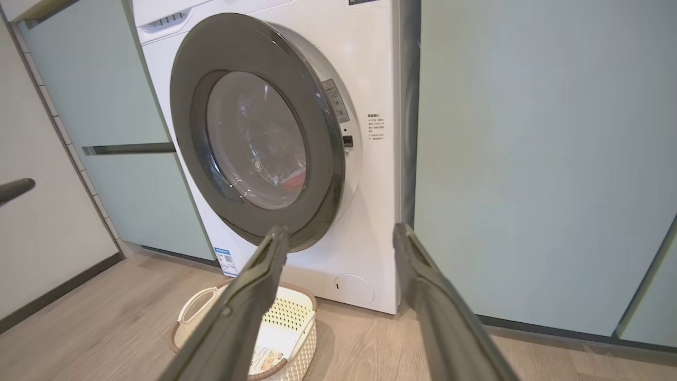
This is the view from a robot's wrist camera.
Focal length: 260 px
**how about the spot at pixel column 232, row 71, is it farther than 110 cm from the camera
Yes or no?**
no

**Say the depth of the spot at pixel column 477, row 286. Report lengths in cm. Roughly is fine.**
Roughly 56 cm from the viewpoint.

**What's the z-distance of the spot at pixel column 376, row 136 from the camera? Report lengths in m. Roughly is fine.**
It's roughly 0.49 m from the lens.

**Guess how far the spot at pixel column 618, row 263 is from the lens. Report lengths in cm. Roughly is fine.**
The spot at pixel column 618, row 263 sits about 44 cm away.

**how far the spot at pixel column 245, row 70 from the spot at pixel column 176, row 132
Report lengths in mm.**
The distance is about 282 mm.

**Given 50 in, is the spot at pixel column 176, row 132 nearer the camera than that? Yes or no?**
yes

